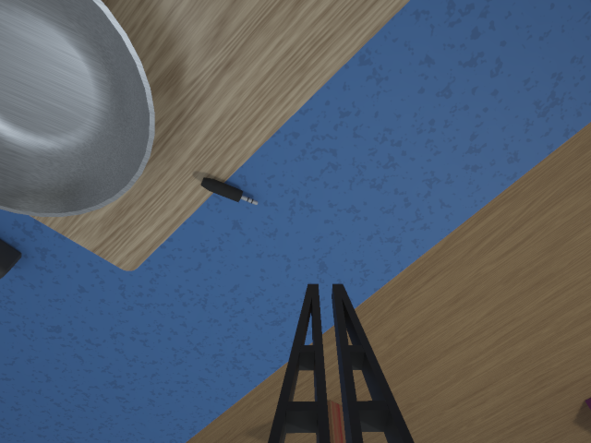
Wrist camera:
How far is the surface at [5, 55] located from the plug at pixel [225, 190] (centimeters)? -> 15.4 centimeters
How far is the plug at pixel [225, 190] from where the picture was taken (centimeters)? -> 29.5 centimeters
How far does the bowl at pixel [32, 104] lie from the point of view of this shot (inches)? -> 10.4 inches
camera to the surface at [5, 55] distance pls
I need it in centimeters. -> 24.6 centimeters
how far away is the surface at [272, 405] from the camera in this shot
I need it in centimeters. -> 173.8 centimeters
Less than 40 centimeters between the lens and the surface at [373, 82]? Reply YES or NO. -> YES
